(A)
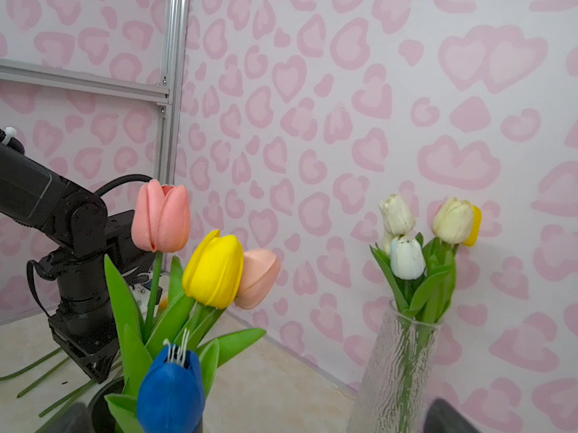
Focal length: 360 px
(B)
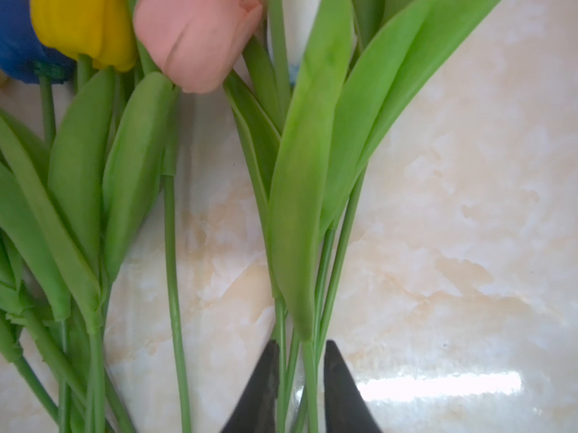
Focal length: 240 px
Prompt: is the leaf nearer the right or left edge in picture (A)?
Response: Left.

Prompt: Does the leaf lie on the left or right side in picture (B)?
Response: Left.

